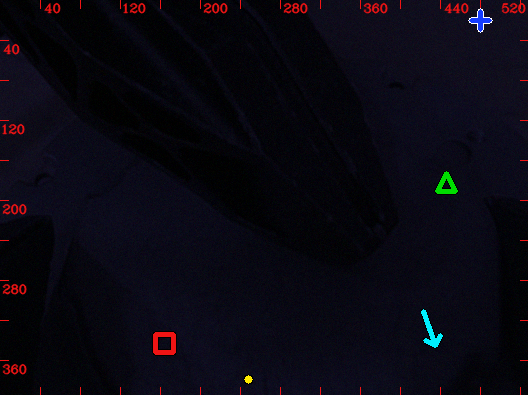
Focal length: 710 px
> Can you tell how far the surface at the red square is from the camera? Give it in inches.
3.8 in
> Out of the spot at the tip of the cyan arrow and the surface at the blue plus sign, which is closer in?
the spot at the tip of the cyan arrow
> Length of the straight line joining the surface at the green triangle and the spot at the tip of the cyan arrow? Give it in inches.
1.0 in
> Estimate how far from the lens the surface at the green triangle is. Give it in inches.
4.2 in
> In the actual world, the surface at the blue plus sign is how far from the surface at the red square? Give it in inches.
4.7 in
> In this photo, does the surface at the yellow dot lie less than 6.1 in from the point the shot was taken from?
yes
